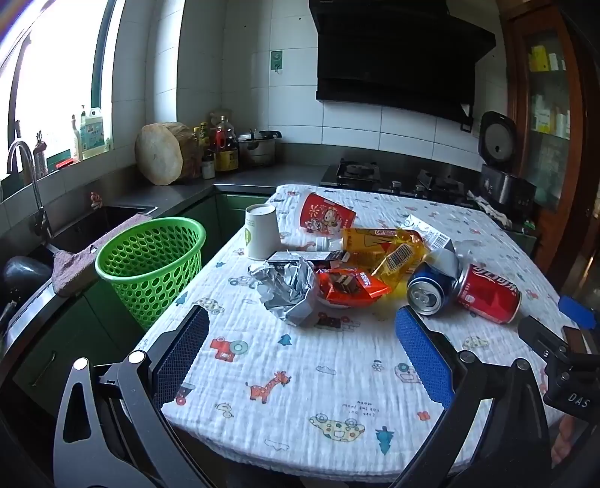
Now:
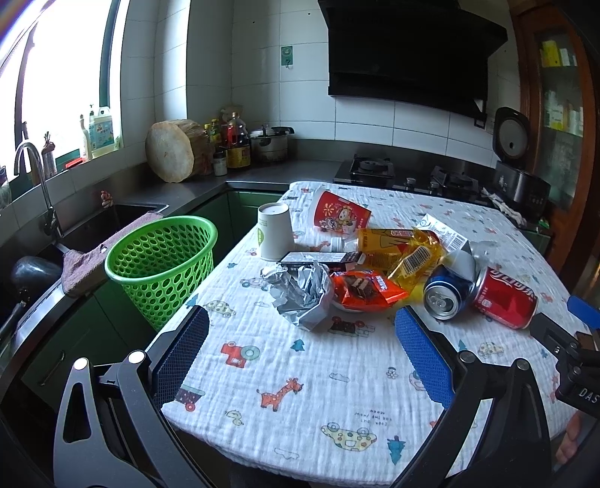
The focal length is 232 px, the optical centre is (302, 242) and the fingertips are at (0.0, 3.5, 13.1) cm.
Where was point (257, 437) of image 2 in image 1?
[247, 429]
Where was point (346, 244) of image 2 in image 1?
[331, 243]
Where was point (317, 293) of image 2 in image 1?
[303, 289]
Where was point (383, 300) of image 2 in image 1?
[367, 295]
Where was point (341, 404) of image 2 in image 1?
[329, 395]
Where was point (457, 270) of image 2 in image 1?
[440, 267]
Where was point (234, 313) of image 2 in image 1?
[223, 310]
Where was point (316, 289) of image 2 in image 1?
[301, 284]
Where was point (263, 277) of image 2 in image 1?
[251, 274]
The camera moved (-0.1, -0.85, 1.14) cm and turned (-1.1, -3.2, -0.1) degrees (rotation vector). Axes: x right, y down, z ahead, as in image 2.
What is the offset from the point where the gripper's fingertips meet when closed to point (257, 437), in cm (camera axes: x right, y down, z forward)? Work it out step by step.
Same point in image 1: (247, 429)
Lens distortion: too large to triangulate
Estimated depth ≈ 15.2 cm
Right of the camera ≈ -4.1 cm
Down from the camera ≈ 17.7 cm
From the fingertips = (right, down, depth) − fingertips = (-4.1, 17.7, 15.2) − (0.0, 3.5, 13.1) = (-4.1, 14.2, 2.1) cm
Between the fingers? no
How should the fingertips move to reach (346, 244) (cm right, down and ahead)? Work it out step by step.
Same point in image 1: (331, 243)
Lens distortion: small
With the camera's turn undone = (331, 243) rotated by (1.1, 3.2, 0.1) degrees = (344, 239)
Parallax in y = 239 − 244 = -5 px, too small to triangulate
Estimated depth ≈ 36.2 cm
Right of the camera = (x − centre x) × depth ÷ focal length = (346 − 302) × 36.2 ÷ 232 = 6.9 cm
Down from the camera = (y − centre y) × depth ÷ focal length = (244 − 242) × 36.2 ÷ 232 = 0.3 cm
From the fingertips = (right, down, depth) − fingertips = (6.9, 0.3, 36.2) − (0.0, 3.5, 13.1) = (6.9, -3.2, 23.1) cm
Between the fingers? no
